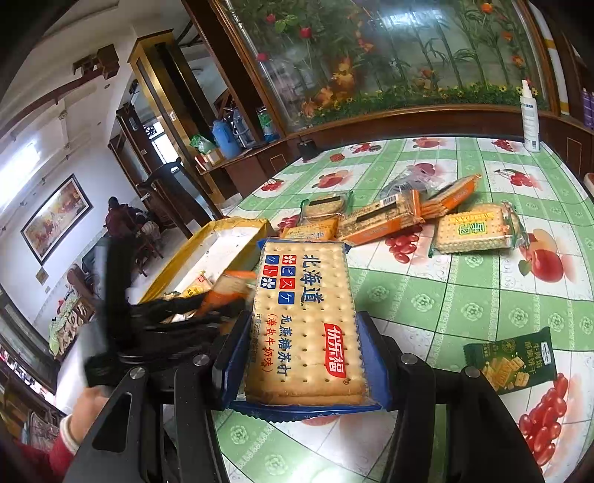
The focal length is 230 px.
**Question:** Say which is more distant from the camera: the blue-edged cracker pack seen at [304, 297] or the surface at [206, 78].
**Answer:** The surface at [206, 78] is the farther one.

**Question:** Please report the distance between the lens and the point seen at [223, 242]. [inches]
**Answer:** Roughly 18 in from the viewpoint.

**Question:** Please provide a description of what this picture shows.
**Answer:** A black gripper holds up a pack of crackers over a table with a green and white fruit-patterned tablecloth, on which more packaged snacks lie, in an indoor room with a framed picture on the wall.

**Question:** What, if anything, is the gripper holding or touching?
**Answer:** A blue-edged pack of crackers

